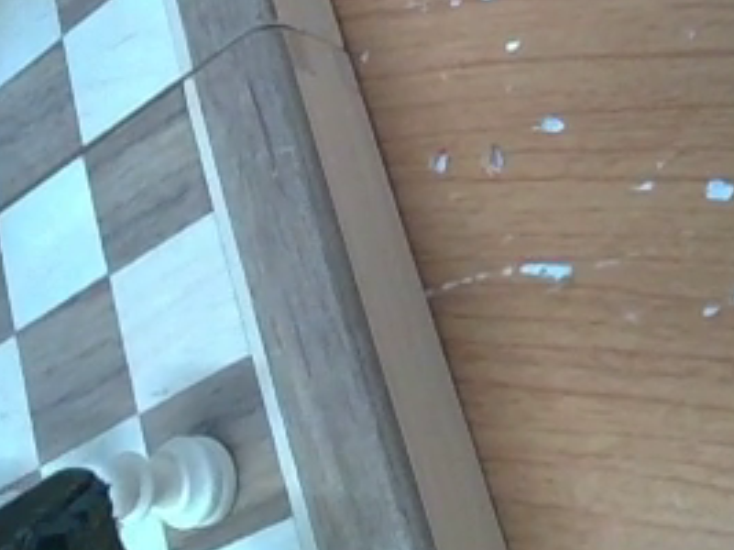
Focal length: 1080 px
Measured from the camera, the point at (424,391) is eight inches away.
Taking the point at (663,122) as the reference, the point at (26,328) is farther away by two inches.
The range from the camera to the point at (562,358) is seven inches.
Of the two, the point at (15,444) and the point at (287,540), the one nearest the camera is the point at (287,540).
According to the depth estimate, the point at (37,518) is three inches from the camera.
